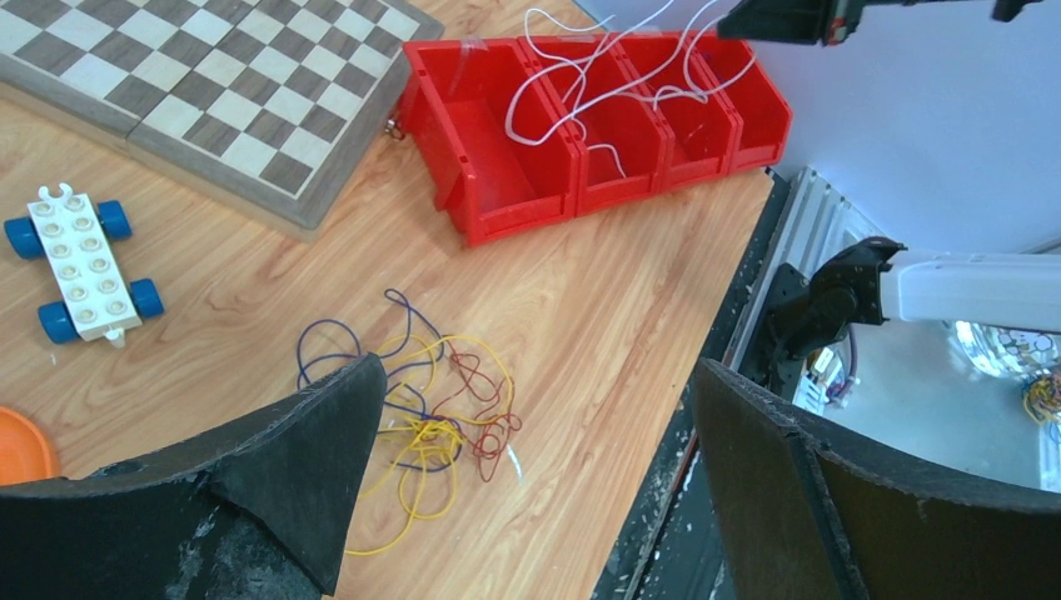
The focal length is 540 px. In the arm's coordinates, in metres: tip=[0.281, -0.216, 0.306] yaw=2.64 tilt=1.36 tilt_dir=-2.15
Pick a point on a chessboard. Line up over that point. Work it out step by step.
Chessboard: at (240, 90)
Where the gripper would land: (386, 492)
Offset right in the image: about -0.163 m
Offset up in the image: about 0.302 m
Image right, in the arm's axes = (cos(yaw), sin(yaw)) = (cos(2.64), sin(2.64)) = (-0.877, 0.481)
Image up, in the arm's axes = (-sin(yaw), cos(yaw)) = (-0.481, -0.877)
Move = offset right * image right + offset up * image up = -0.163 * (-0.877, 0.481) + 0.302 * (-0.481, -0.877) = (-0.002, -0.343) m
Goal = tip + move = (0.281, -0.216) + (-0.002, -0.343) = (0.279, -0.559) m
Length of the move = sqrt((-0.002)^2 + (-0.343)^2) = 0.343 m
Lined up before the move (within 0.02 m)? 0.343 >= 0.02, so no
